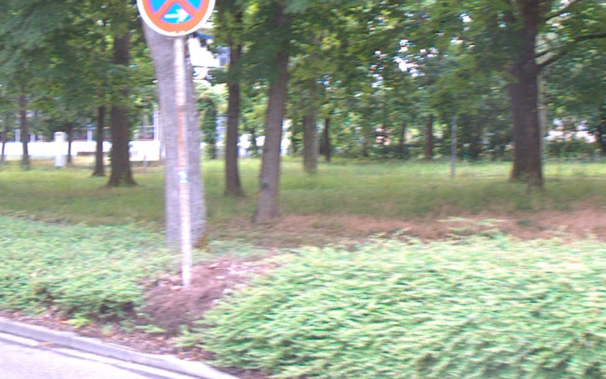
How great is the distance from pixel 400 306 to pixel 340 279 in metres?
0.57

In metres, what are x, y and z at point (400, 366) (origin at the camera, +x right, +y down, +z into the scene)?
(0.58, 1.01, 6.15)

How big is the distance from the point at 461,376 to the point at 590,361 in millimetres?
735

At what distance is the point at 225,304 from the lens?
7.36 meters

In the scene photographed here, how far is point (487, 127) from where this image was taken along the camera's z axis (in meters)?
52.2

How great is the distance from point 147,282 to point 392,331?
2671 mm

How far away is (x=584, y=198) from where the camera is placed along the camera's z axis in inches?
711

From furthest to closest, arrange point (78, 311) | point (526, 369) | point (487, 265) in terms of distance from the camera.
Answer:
1. point (78, 311)
2. point (487, 265)
3. point (526, 369)

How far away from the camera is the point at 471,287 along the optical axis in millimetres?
6261

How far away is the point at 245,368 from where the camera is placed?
7252 mm

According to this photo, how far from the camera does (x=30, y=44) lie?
15.4 meters

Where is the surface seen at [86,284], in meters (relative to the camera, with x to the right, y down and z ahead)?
(-1.85, 0.77, 8.58)

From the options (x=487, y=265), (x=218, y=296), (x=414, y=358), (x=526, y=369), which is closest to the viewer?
(x=526, y=369)

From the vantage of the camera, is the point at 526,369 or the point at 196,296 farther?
the point at 196,296

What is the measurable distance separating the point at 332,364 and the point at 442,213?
11101 millimetres

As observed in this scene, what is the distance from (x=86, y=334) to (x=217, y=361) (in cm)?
152

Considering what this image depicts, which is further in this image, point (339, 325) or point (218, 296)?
point (218, 296)

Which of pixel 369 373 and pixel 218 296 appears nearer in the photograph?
pixel 369 373

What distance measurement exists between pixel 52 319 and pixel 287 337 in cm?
301

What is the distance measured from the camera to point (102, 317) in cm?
831

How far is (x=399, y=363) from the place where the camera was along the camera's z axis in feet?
20.2

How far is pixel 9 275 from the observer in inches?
372

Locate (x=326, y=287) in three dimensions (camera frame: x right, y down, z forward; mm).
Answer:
(155, 629, 6927)
